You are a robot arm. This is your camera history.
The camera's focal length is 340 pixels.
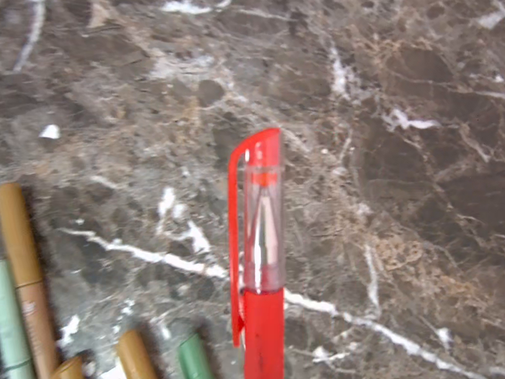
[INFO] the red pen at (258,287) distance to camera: 0.081 m
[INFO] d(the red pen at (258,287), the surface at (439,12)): 0.208 m
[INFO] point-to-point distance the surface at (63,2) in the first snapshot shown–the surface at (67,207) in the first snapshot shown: 0.122 m
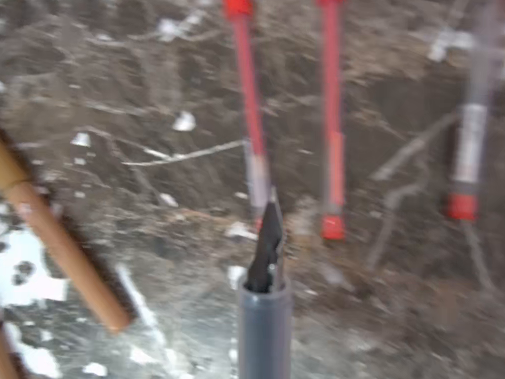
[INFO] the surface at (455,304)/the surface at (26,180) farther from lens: The surface at (26,180)
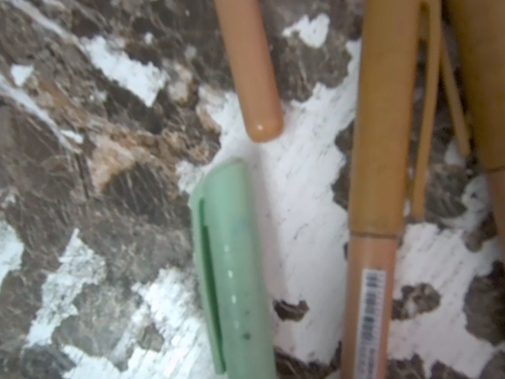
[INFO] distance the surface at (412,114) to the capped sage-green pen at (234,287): 0.063 m
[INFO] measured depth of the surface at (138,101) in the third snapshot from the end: 0.217 m
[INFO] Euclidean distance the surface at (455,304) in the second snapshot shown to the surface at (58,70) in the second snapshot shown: 0.200 m
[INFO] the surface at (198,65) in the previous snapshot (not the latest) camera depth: 0.153 m
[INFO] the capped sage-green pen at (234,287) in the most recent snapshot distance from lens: 0.082 m
